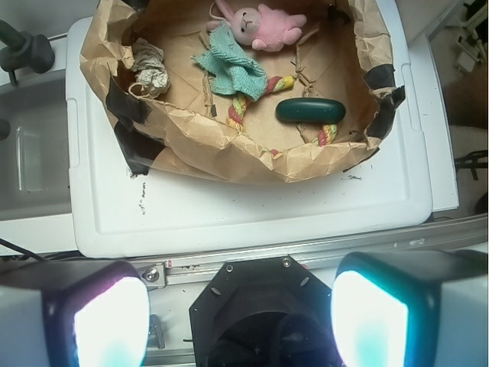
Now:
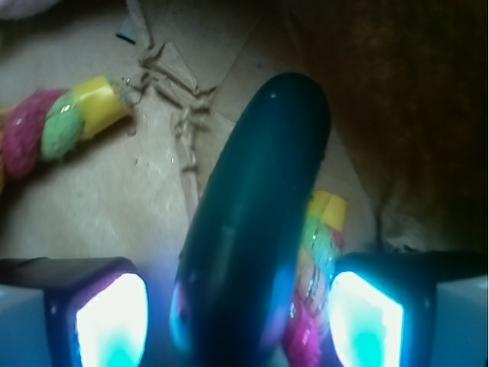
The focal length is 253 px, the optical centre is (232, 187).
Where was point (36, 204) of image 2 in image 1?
[269, 104]
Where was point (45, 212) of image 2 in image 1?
[271, 106]
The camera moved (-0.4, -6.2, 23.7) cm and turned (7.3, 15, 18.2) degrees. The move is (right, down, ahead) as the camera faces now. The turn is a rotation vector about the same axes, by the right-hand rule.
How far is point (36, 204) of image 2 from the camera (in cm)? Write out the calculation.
Match in image 1: (269, 104)
Lens distortion: too large to triangulate
Depth by eye ≈ 7.0 cm
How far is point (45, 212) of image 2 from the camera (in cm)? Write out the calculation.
Match in image 1: (271, 106)
Lens distortion: too large to triangulate
Depth by eye ≈ 7.0 cm
